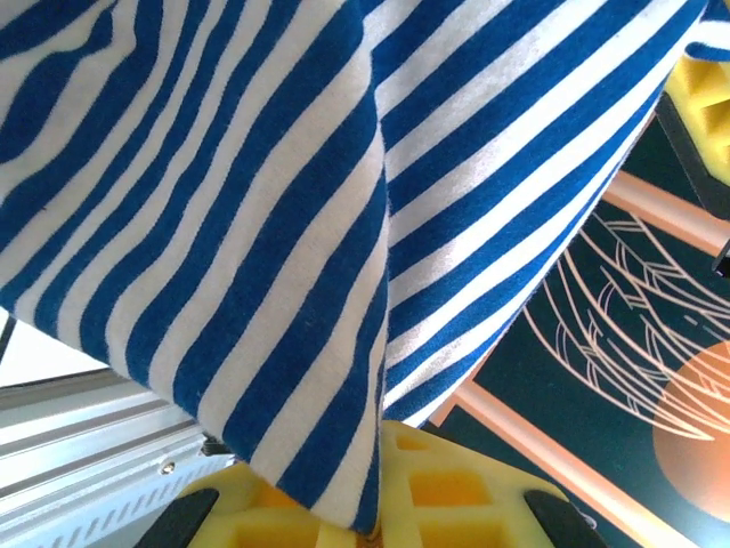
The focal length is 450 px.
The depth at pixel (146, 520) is 13 inches.
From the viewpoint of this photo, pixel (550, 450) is 24 inches away.
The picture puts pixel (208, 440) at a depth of 13 inches.
